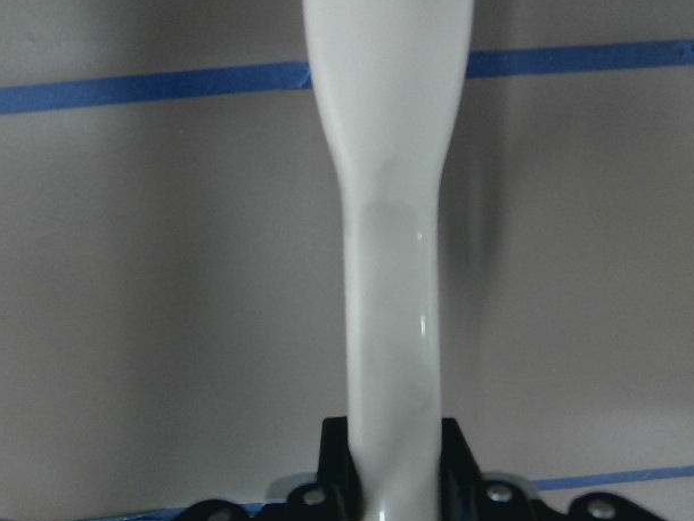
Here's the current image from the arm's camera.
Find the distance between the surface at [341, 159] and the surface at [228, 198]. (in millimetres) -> Somewhere around 111 mm.
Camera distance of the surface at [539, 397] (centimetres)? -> 28.8 cm or so.
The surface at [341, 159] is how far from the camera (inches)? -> Estimated at 5.1 in.
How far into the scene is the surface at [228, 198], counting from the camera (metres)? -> Maybe 0.228 m.
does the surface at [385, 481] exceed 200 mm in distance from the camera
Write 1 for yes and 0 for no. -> 0
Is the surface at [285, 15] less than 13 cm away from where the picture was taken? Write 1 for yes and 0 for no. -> 0
